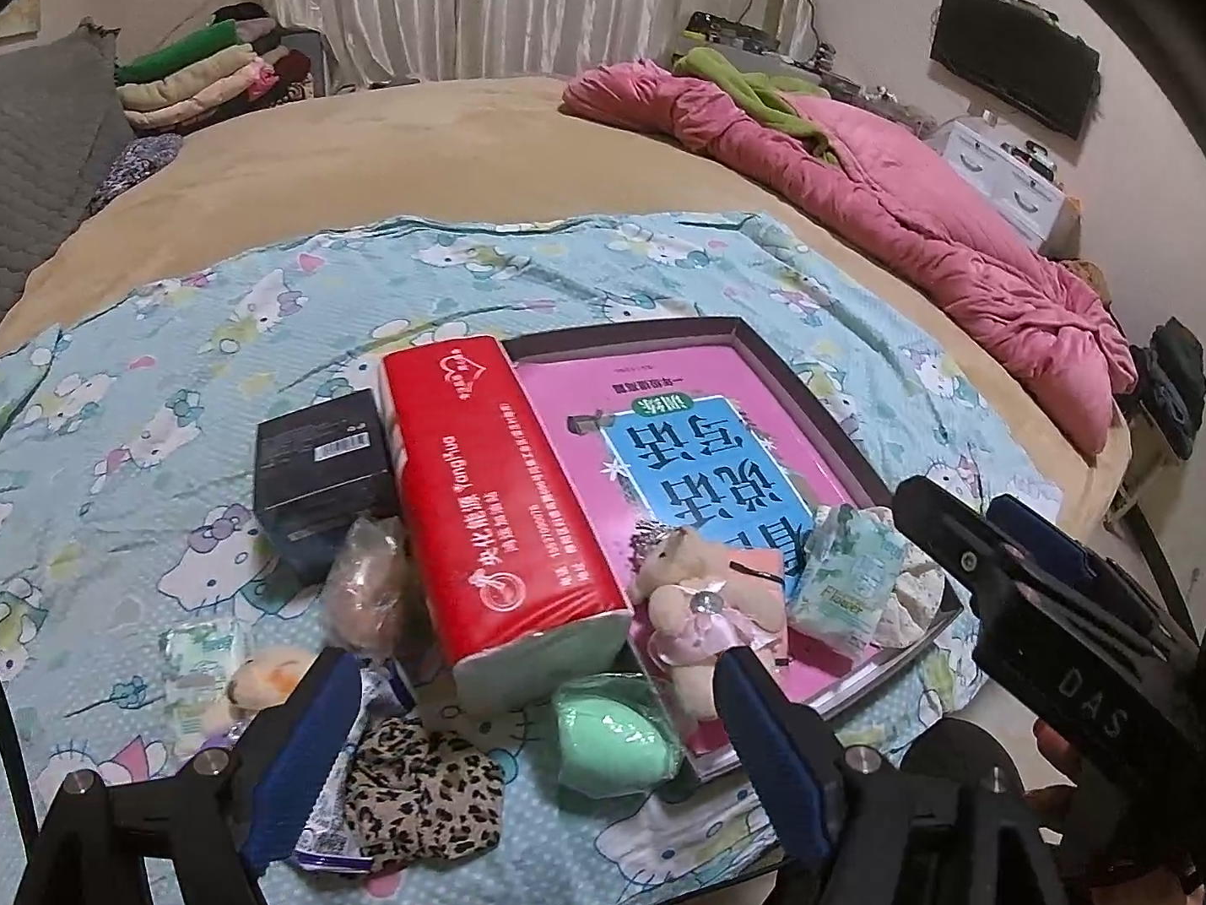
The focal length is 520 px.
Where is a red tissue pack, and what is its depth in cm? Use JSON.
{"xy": [529, 610], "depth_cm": 18.8}
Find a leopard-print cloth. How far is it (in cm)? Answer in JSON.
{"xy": [421, 797], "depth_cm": 19.9}
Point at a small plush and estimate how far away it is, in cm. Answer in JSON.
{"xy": [262, 683], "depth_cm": 19.2}
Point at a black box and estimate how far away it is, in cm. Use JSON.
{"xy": [323, 466], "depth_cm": 25.0}
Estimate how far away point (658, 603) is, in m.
0.229
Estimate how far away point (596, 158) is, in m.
0.736
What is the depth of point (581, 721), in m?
0.203
